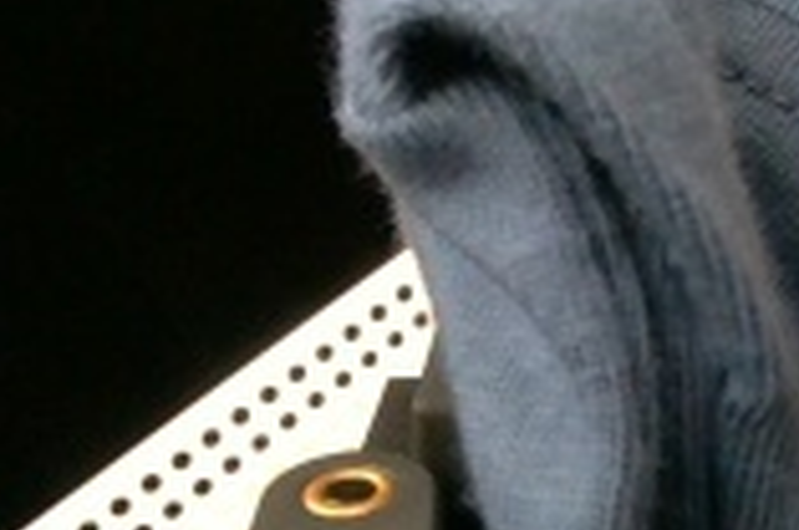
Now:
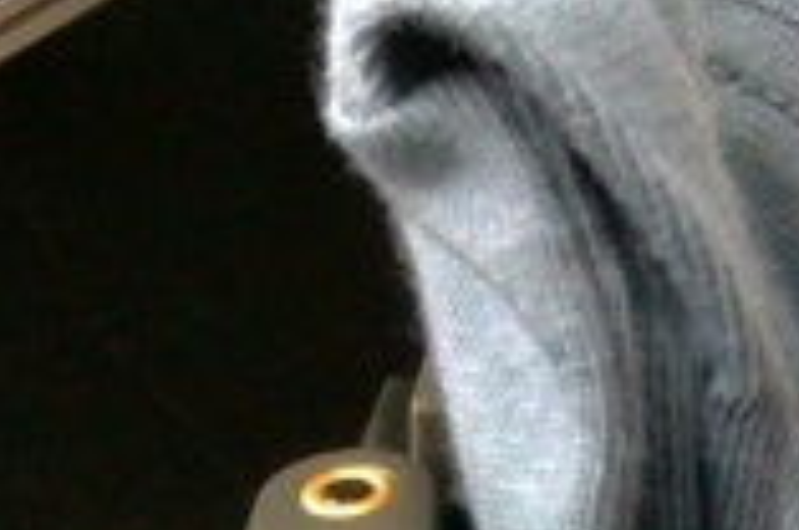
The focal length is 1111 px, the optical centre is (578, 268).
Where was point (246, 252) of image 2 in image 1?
out of view
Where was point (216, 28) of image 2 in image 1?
out of view
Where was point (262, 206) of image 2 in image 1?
out of view
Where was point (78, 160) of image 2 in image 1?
out of view
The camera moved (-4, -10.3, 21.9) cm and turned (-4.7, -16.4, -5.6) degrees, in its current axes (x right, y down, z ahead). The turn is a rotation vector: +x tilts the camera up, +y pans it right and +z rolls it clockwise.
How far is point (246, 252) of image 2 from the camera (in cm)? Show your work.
Match in image 1: out of view, so can't triangulate
Depth ≈ 101.4 cm
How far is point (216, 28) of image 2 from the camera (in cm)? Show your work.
Match in image 1: out of view, so can't triangulate
Depth ≈ 92.5 cm
